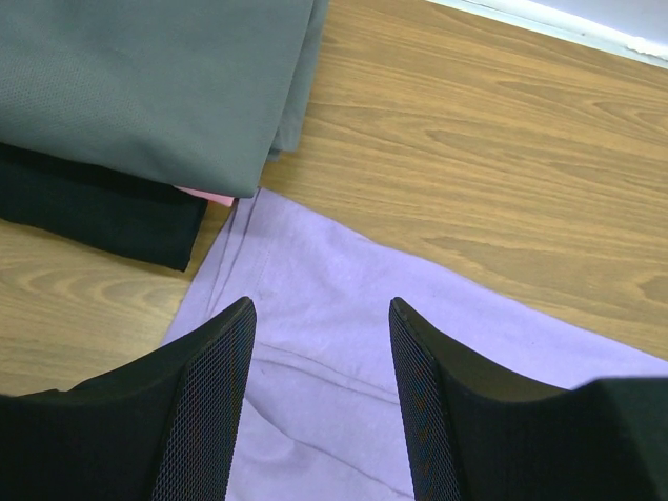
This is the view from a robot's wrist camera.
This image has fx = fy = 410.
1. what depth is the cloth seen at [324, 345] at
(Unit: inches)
roughly 11.1 in
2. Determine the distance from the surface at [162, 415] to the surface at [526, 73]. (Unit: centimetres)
roughly 41.9 cm
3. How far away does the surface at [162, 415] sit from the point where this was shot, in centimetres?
roughly 7.1 cm
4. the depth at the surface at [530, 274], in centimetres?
roughly 32.4 cm
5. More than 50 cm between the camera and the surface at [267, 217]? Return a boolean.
false
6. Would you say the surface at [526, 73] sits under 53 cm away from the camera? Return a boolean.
true
